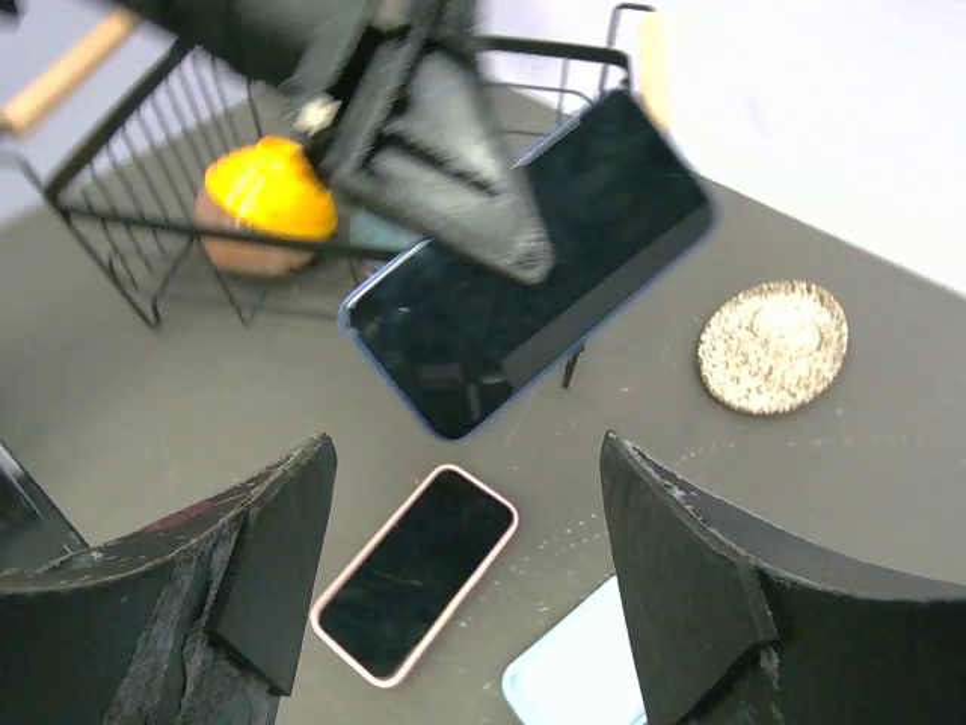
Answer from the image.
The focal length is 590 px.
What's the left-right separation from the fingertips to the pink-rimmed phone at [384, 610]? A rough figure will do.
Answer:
6 cm left
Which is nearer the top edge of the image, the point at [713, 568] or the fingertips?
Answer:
the fingertips
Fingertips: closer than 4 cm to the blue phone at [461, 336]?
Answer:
no
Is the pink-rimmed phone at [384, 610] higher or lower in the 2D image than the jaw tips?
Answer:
lower
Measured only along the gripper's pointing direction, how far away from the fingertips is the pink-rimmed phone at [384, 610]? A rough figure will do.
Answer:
5 cm
